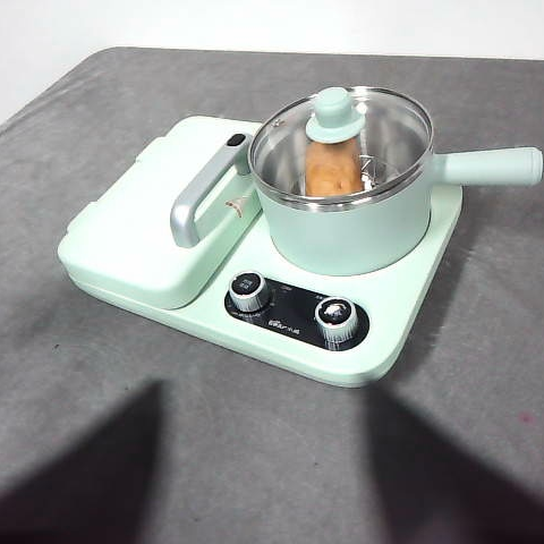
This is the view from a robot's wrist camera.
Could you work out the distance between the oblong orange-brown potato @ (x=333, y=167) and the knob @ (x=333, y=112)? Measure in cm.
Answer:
4.5 centimetres
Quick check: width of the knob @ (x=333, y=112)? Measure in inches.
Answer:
1.7 inches
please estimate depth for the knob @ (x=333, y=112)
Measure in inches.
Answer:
16.0 inches
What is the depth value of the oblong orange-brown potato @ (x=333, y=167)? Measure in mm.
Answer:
429 millimetres
